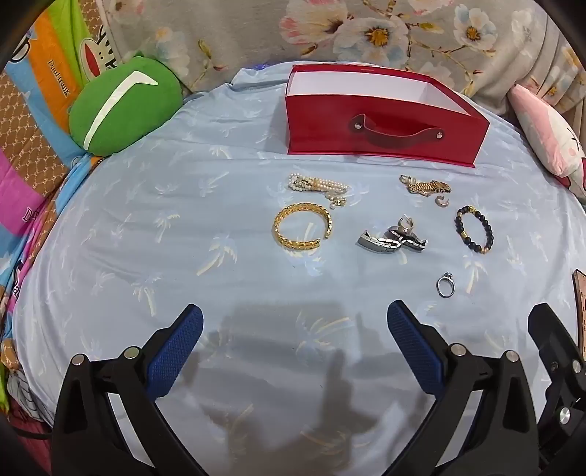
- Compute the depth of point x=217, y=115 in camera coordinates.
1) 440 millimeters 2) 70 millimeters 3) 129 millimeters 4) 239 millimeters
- 1) 440 millimeters
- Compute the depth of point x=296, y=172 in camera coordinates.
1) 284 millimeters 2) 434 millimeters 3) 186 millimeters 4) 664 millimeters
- 1) 284 millimeters
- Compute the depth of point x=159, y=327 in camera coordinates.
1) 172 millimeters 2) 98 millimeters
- 1) 172 millimeters
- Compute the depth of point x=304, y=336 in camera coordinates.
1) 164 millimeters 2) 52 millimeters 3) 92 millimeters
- 1) 164 millimeters
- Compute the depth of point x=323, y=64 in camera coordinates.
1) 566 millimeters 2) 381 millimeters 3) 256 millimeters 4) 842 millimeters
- 2) 381 millimeters
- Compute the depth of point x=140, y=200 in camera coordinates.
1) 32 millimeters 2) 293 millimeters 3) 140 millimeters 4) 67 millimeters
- 2) 293 millimeters
